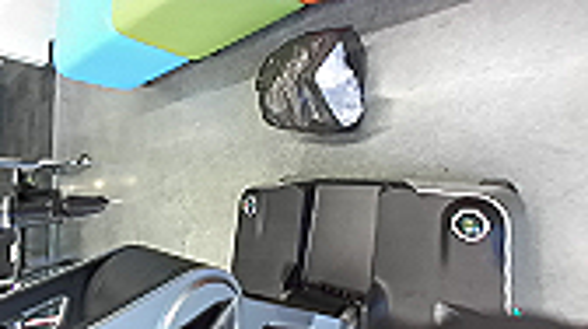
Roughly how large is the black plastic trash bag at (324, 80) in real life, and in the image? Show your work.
Physical size ≈ 32.0 cm
Edges: (260, 80), (362, 80)
Apparent size = 362 − 260 = 102 px
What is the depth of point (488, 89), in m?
0.80
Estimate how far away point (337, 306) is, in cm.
65.0
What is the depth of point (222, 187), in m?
1.39
